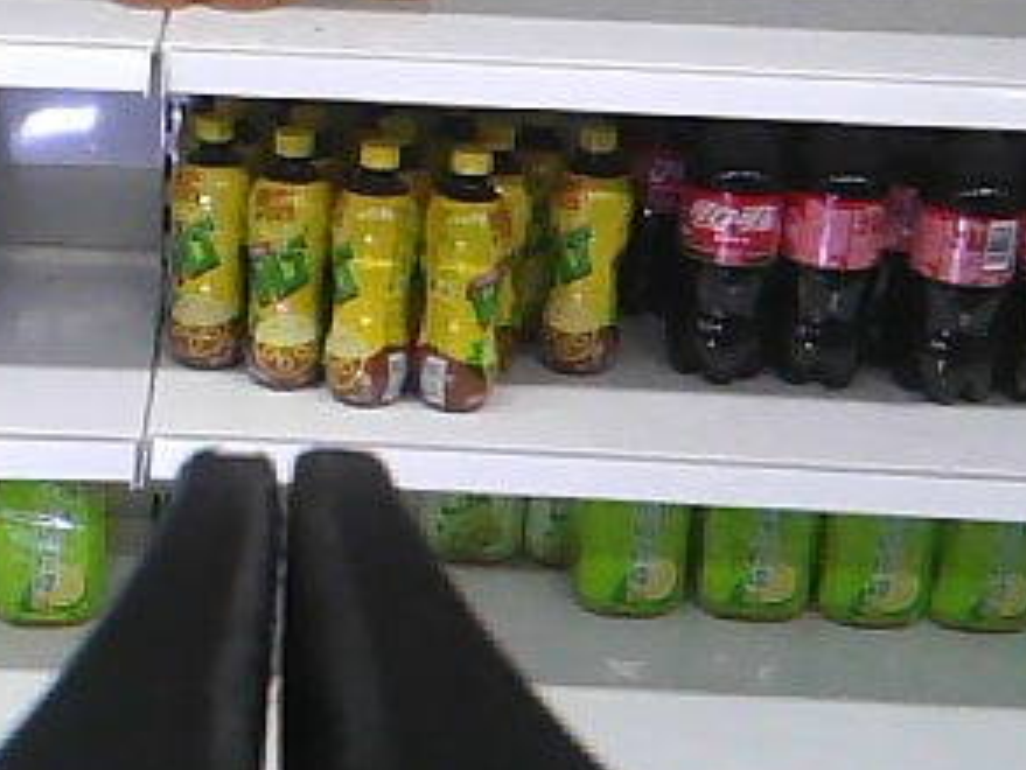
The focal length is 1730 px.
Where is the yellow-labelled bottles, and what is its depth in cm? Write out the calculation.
Pixel: (376, 260)
Opposite edges: (365, 405), (382, 136)
Size in pixels = sqrt((382 - 365)**2 + (405 - 136)**2) = 270 px
Physical size ~ 20.7 cm
Distance = focal length * physical size / size in pixels = 1730 * 20.7 / 270 = 132.6 cm
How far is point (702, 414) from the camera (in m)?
1.347
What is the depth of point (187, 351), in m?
1.381
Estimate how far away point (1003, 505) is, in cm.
129.0
